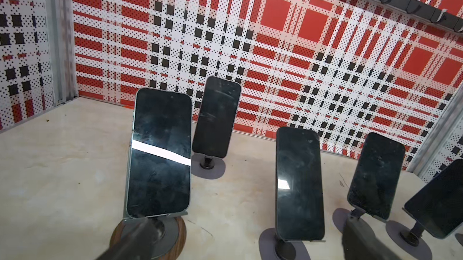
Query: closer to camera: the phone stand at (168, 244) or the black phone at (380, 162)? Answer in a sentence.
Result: In the comparison between the phone stand at (168, 244) and the black phone at (380, 162), the closer to the camera is the phone stand.
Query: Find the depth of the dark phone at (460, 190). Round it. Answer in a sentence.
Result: The distance between the lens and the dark phone at (460, 190) is 37 cm.
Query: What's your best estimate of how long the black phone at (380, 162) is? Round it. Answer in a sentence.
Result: From one end to the other, the black phone at (380, 162) is roughly 14 cm.
